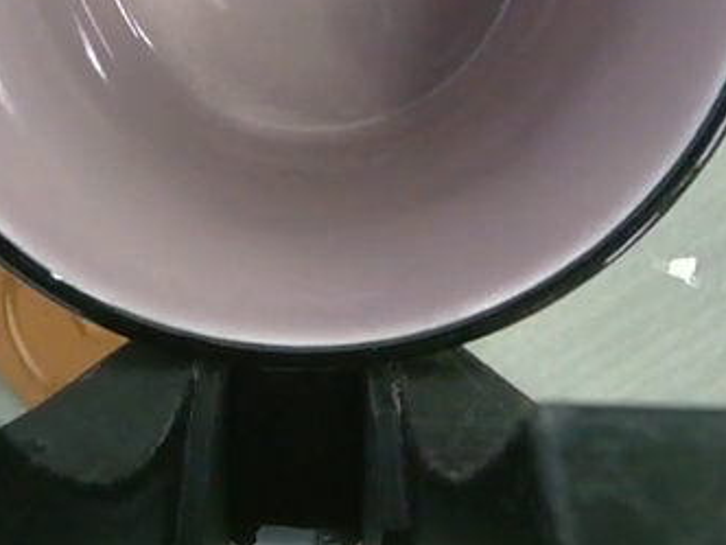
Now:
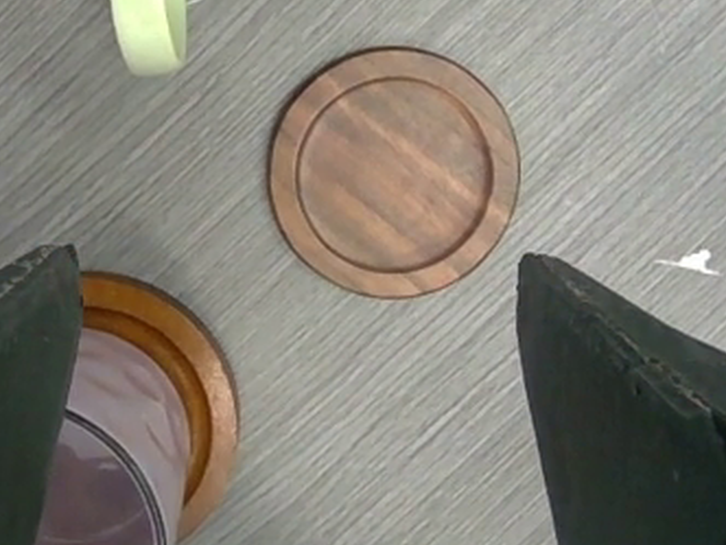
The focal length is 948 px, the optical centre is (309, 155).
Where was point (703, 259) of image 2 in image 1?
[690, 265]
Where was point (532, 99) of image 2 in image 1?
hidden
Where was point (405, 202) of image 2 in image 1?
hidden
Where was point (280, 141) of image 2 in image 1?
hidden
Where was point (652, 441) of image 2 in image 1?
on the gripper
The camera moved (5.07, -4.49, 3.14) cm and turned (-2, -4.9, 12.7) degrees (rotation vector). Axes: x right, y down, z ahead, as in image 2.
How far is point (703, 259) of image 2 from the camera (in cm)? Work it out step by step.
Match in image 1: (690, 265)
Lens distortion: small
Corrected for the turn = (690, 265) rotated by (2, 4.9, -12.7) degrees = (798, 137)
Parallax in y = 137 − 259 = -122 px
Pixels from centre = 137 − 155 = -18 px
Depth = (focal length × move down − pixels from centre × move ahead) ÷ parallax = (948 × (-4.49) − (-18) × 3.14) ÷ (-122) = (-4256.52 − (-56.52)) ÷ (-122) = -4200 ÷ (-122) = 34.4 cm
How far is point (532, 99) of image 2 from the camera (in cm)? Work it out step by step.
Match in image 1: hidden, so can't triangulate
Depth ≈ 34.1 cm
